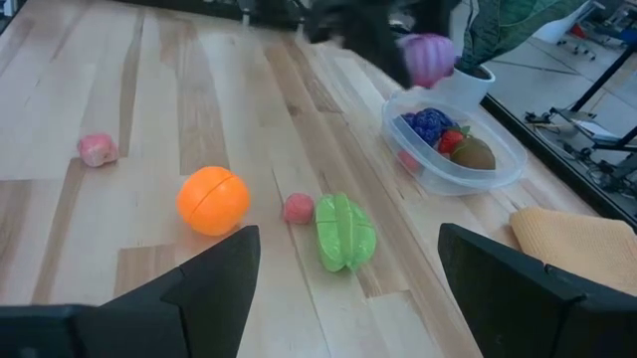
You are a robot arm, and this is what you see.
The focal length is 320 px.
With x increasing rightward, is the step dx from the image centre to the ball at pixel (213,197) positive? Answer: no
Which of the image's two halves, right or left, should you print if you want the ball out of the print? Answer: right
Splitting the photo down the middle, which half would be safe to throw away if the part of the plant pot at pixel (461,89) is needed, right or left? Answer: left
